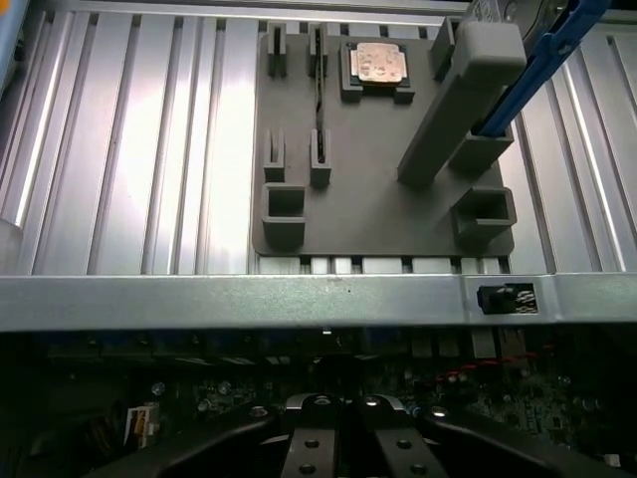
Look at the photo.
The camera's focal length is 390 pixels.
What distance is the spot at (150, 225) from the camera at? A rough figure will do.
approximately 12 in

Depth to the spot at (160, 267), please. A rough figure will do.
approximately 12 in

what is distance of the spot at (175, 264) to the camera
A rough figure will do.
approximately 12 in

What's the range from the camera to the spot at (506, 312)? A rough figure will do.
approximately 5 in

What depth does the camera see the spot at (506, 225) at? A rough figure will do.
approximately 11 in

I'd like the distance from the camera to the spot at (492, 113). A rough figure will do.
approximately 11 in

Report the depth value at the spot at (237, 232). A rough figure will do.
approximately 12 in

